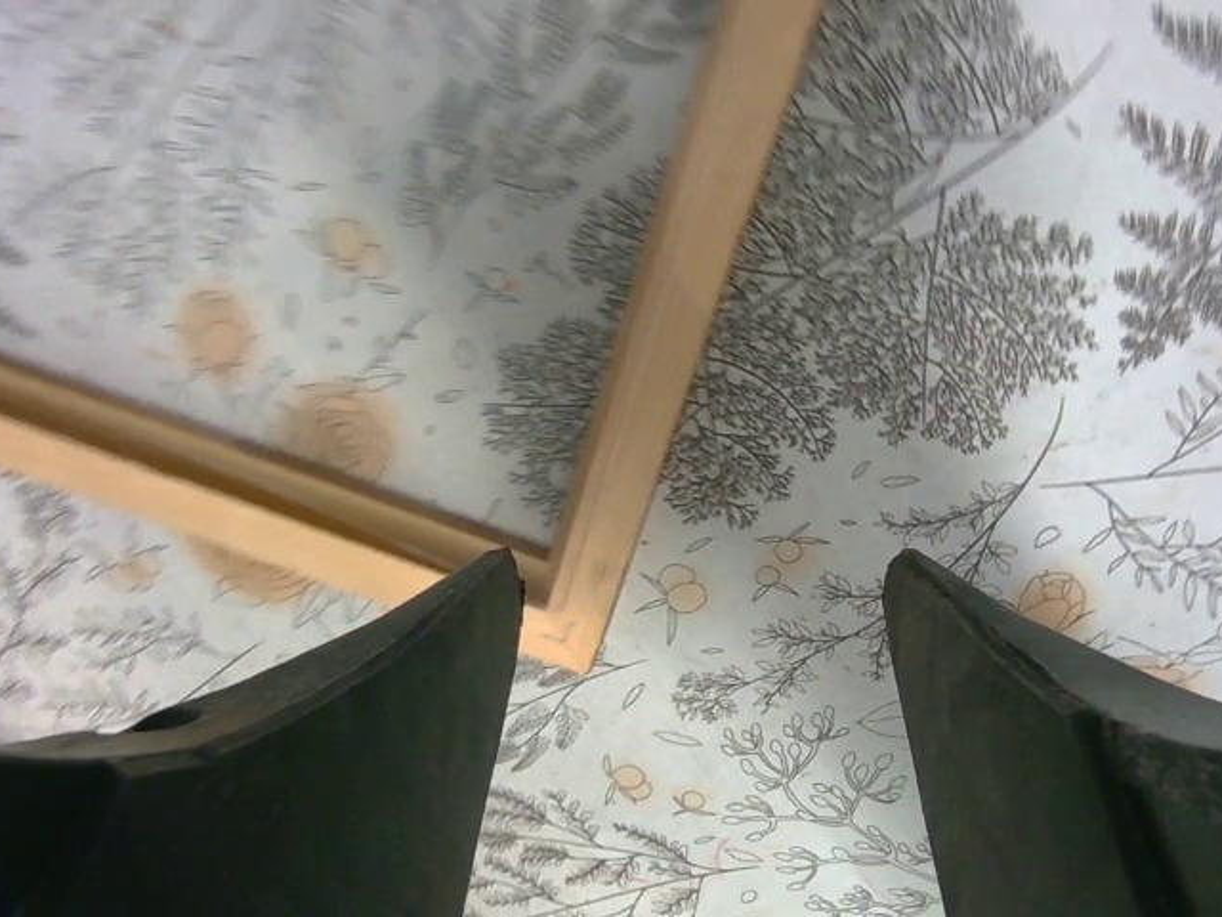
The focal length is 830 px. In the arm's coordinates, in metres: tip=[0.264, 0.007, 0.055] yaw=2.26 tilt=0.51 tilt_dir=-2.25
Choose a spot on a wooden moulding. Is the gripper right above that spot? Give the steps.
Wooden moulding: at (153, 467)
Where the gripper would land: (729, 456)
Error right in the image: about -0.143 m
Error up in the image: about -0.002 m
Image right, in the arm's axes = (cos(yaw), sin(yaw)) = (cos(2.26), sin(2.26)) = (-0.636, 0.772)
Image up, in the arm's axes = (-sin(yaw), cos(yaw)) = (-0.772, -0.636)
Move = error right * image right + error up * image up = -0.143 * (-0.636, 0.772) + (-0.002) * (-0.772, -0.636) = (0.092, -0.109) m
New position = tip + move = (0.264, 0.007) + (0.092, -0.109) = (0.356, -0.102) m
Length of the move = sqrt(0.092^2 + (-0.109)^2) = 0.143 m
Lined up (within 0.02 m)? 0.143 >= 0.02, so no
